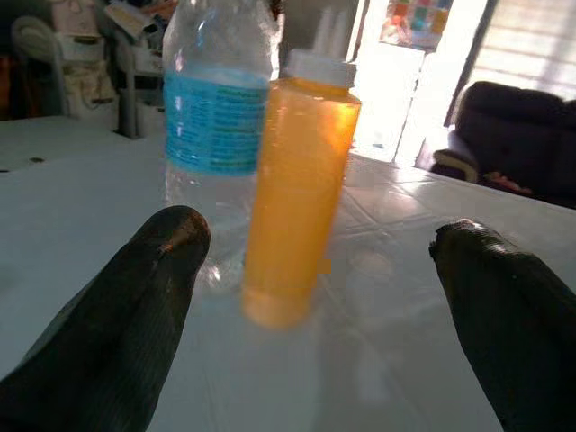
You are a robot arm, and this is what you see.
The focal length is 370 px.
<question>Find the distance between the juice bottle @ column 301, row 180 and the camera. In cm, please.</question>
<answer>18.1 cm.</answer>
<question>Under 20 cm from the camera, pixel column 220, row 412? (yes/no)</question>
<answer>Yes.</answer>
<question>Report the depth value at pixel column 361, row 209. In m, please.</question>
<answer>0.429 m.</answer>
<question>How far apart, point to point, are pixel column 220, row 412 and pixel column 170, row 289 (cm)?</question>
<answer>11.9 cm.</answer>
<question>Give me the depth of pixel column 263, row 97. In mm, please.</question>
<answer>190 mm.</answer>
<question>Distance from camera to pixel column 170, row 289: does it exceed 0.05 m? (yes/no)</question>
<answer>Yes.</answer>
